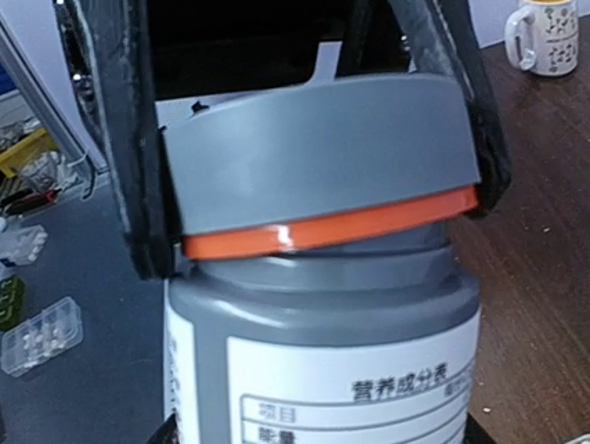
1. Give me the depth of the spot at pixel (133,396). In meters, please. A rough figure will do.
0.45 m
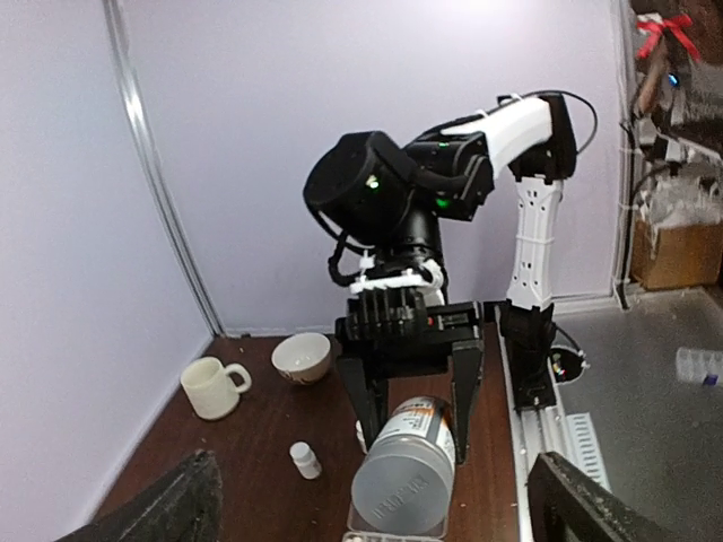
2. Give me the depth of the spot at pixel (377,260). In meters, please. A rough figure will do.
0.29 m
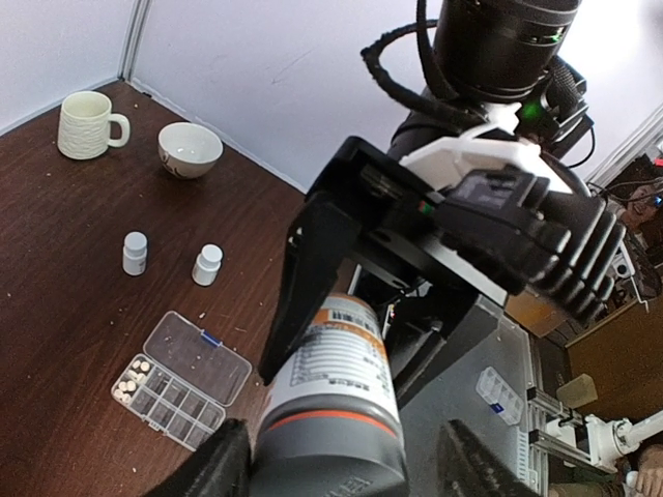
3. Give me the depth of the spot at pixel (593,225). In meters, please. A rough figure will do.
0.06 m
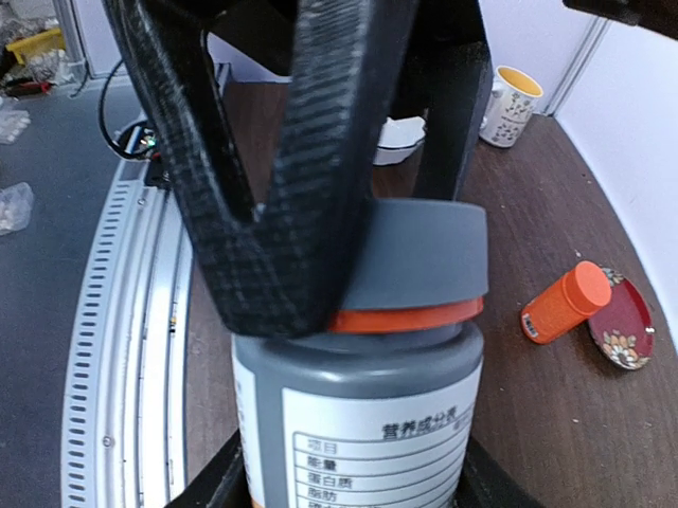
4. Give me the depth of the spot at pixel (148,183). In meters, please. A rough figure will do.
0.40 m
